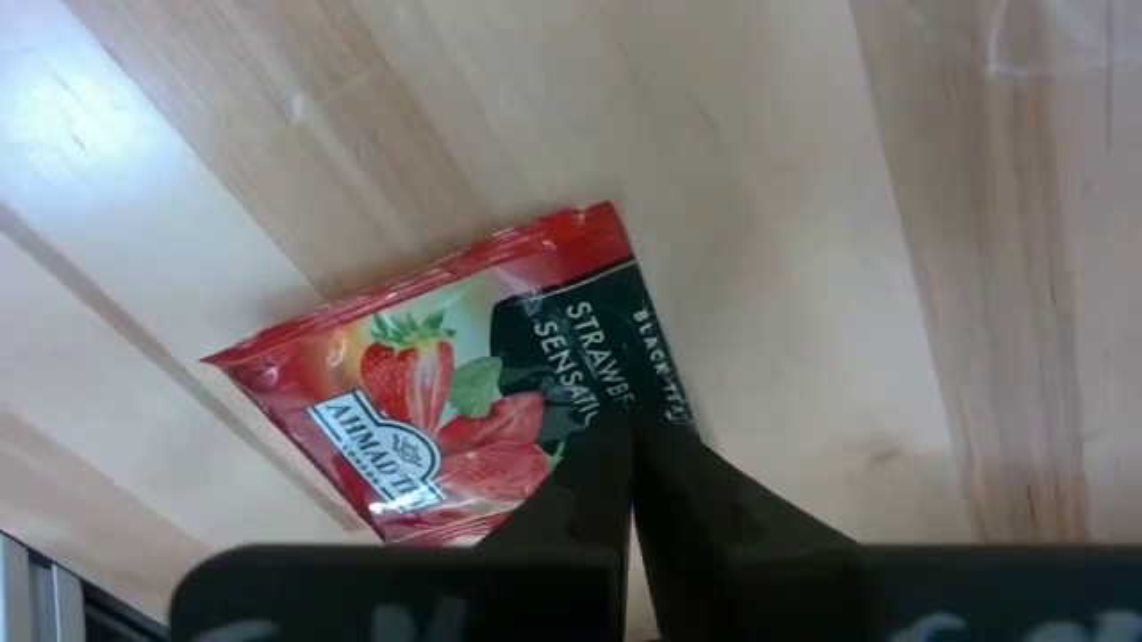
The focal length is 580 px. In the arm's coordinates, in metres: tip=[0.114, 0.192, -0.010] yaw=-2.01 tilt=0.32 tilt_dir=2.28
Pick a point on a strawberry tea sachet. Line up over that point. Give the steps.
Strawberry tea sachet: pixel (430, 384)
Spot straight below the gripper: (629, 415)
Error right in the picture: about -0.035 m
Error up in the picture: about 0.011 m
Picture right, in the arm's axes = (cos(yaw), sin(yaw)) = (cos(-2.01), sin(-2.01)) = (-0.425, -0.905)
Picture up, in the arm's axes = (-sin(yaw), cos(yaw)) = (0.905, -0.425)
Move = error right * picture right + error up * picture up = -0.035 * (-0.425, -0.905) + 0.011 * (0.905, -0.425) = (0.025, 0.027) m
Target = tip + move = (0.114, 0.192) + (0.025, 0.027) = (0.139, 0.219) m
Length of the move = sqrt(0.025^2 + 0.027^2) = 0.037 m
Lined up before the move (within 0.02 m)? 0.037 >= 0.02, so no
